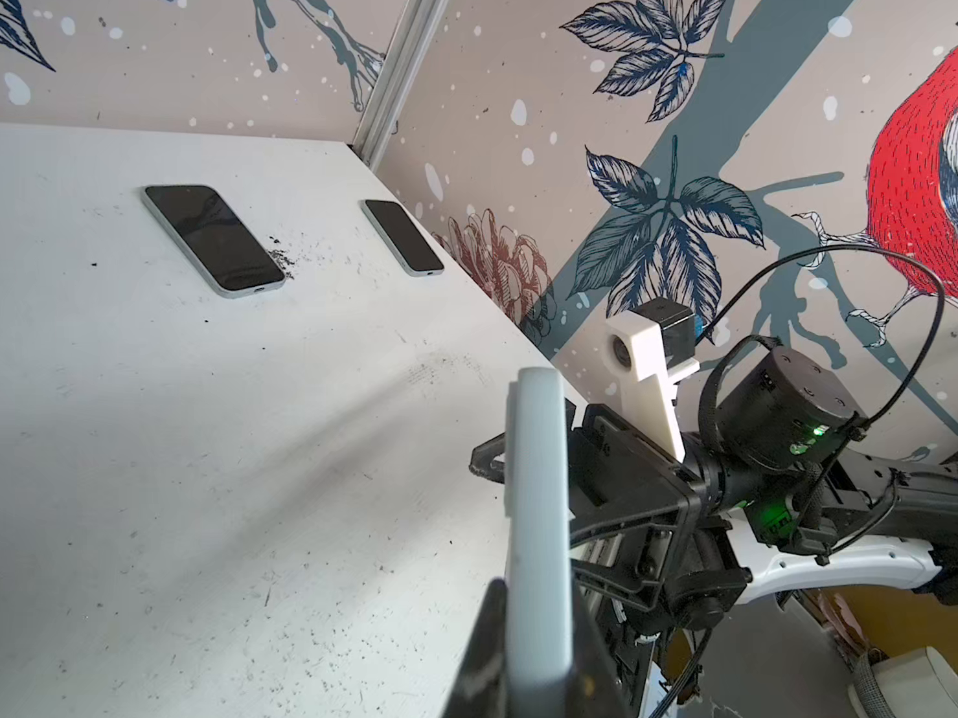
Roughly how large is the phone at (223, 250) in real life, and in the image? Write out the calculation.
Real size ~ 15.2 cm
Opposite edges: (169, 185), (258, 292)
Size in pixels = sqrt((258 - 169)**2 + (292 - 185)**2) = 139 px
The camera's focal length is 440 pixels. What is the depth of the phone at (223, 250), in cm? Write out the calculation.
Distance = focal length * real size / size in pixels = 440 * 15.2 / 139 = 48.1 cm
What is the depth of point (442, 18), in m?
0.699
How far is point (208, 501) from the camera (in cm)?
33.3
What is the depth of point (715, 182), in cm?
59.5
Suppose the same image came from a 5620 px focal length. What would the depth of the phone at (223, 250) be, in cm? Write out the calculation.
Distance = focal length * real size / size in pixels = 5620 * 15.2 / 139 = 614.6 cm
